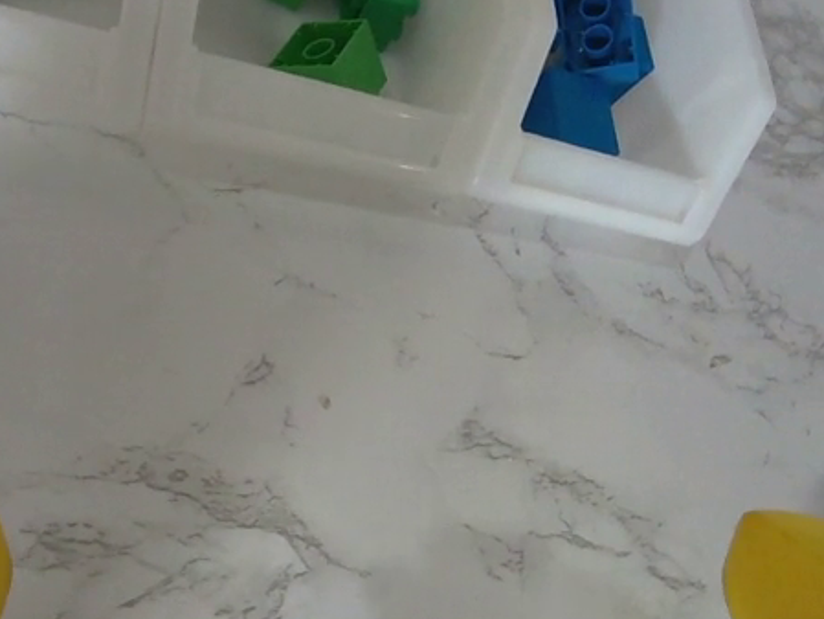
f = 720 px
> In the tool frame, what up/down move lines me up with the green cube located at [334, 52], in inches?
1in up.
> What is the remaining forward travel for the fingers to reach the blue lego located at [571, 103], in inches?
10in.
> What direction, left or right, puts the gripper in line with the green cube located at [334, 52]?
Left.
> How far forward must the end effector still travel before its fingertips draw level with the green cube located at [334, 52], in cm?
23cm.
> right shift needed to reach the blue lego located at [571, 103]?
Yes.
